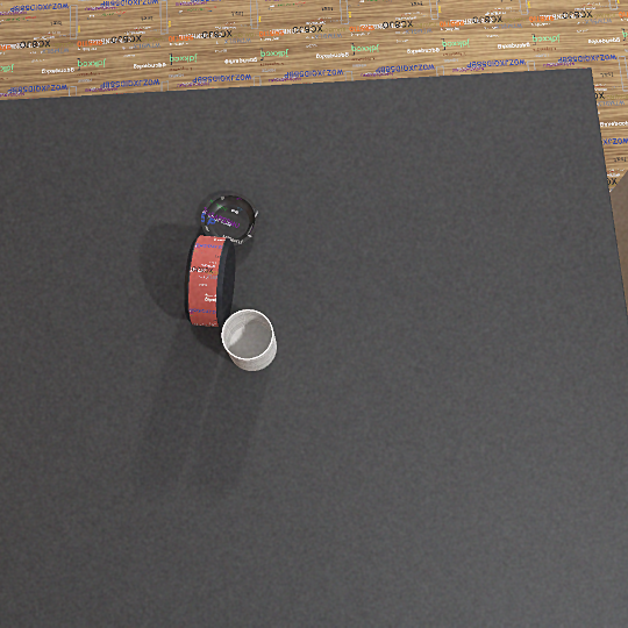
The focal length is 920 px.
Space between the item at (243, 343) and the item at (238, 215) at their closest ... 8.0 centimeters
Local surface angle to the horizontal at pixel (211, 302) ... 44 degrees
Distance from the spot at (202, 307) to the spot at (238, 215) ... 13.4 centimeters
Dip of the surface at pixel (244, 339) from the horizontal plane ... 0 degrees
